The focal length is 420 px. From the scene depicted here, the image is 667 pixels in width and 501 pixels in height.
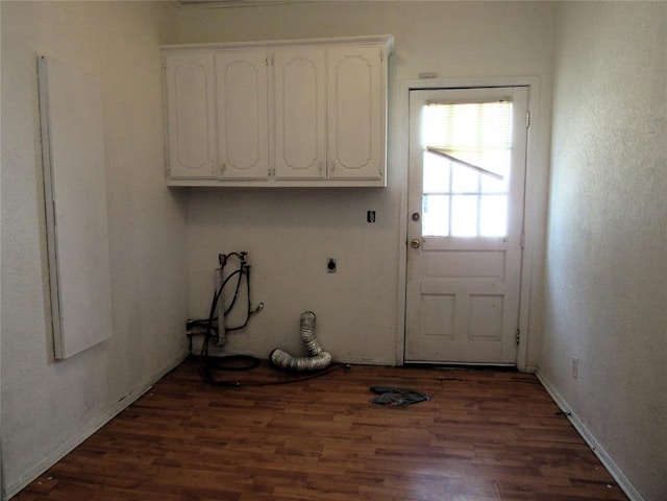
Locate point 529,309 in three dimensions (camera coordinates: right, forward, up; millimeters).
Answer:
(1515, 3270, -454)

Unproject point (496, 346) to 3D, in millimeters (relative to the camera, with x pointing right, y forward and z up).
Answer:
(1291, 3355, -755)

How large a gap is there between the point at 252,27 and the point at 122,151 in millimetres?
1466

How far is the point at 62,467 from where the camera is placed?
213 cm

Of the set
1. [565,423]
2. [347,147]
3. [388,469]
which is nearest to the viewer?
[388,469]

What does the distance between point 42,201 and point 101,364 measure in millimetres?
1030

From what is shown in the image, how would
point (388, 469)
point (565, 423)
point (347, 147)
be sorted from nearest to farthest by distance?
1. point (388, 469)
2. point (565, 423)
3. point (347, 147)

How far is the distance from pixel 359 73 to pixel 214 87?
106cm

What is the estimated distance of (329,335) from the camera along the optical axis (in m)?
3.50

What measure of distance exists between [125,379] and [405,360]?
206 cm

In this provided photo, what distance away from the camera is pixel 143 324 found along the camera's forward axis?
295 cm

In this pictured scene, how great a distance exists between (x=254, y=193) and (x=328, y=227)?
664 millimetres

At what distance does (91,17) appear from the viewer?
2.37 meters

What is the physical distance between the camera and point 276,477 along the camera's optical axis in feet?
6.70

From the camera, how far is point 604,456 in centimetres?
215

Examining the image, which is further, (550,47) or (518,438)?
(550,47)

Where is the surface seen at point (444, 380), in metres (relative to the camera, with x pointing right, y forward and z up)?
(0.83, 3.17, -0.97)

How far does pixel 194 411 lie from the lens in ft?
8.82

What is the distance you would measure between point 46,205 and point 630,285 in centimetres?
280

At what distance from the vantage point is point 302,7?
10.7 ft

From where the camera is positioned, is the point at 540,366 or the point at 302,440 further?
the point at 540,366

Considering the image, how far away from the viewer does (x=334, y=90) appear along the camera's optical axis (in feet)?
9.84
